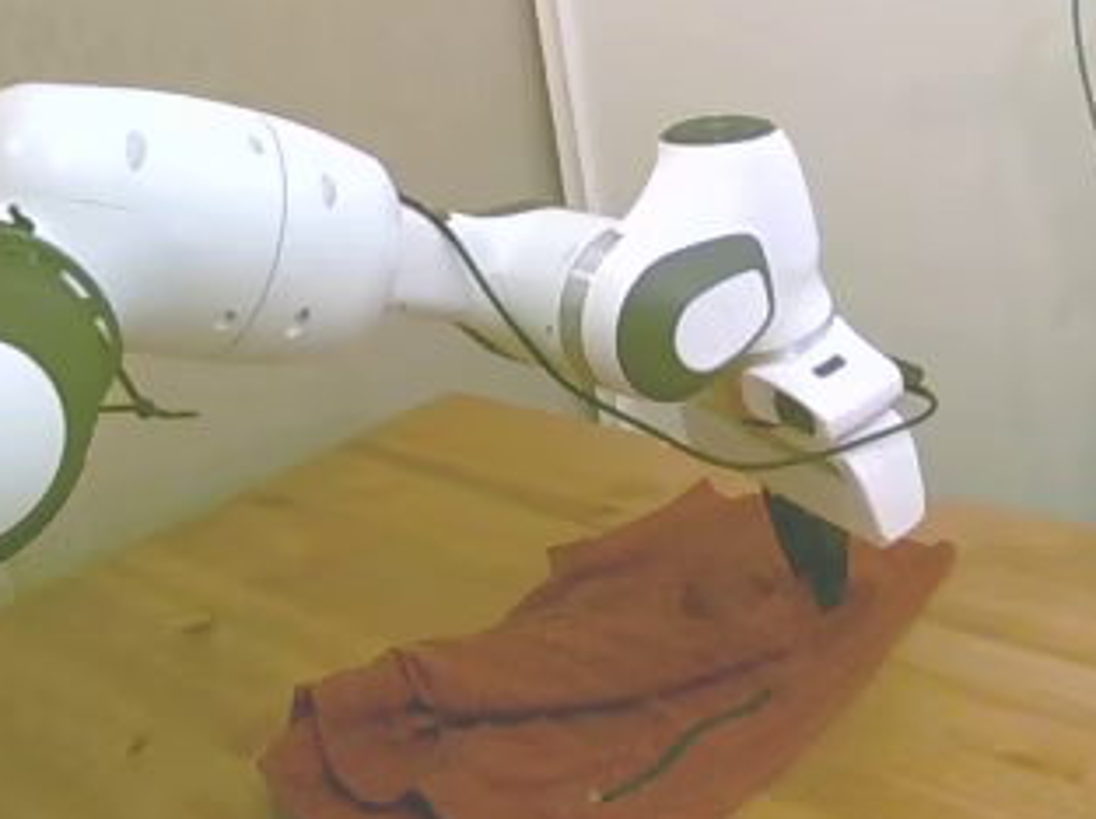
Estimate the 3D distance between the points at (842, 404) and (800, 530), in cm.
16.6
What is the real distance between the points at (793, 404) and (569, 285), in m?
0.151
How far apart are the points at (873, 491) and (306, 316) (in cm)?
36.5
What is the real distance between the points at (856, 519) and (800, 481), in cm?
5.0
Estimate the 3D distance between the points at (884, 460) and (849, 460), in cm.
2.2
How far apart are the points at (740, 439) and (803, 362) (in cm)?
11.2
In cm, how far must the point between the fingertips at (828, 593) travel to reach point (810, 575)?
1.7
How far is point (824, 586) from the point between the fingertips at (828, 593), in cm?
2.7
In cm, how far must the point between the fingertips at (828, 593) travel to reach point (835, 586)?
2.9
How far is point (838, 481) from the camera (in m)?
0.815
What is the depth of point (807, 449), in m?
0.835
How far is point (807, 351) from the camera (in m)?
0.807
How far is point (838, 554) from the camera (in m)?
0.888
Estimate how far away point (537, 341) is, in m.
0.772
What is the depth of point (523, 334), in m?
0.779
